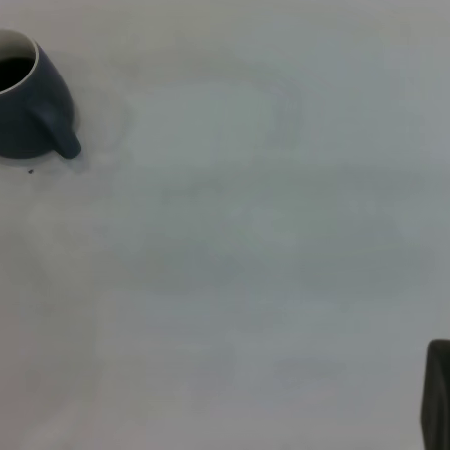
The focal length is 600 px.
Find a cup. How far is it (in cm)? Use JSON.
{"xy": [13, 102], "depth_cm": 48.7}
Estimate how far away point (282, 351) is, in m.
0.477
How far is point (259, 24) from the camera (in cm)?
64.7
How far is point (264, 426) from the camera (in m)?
0.449
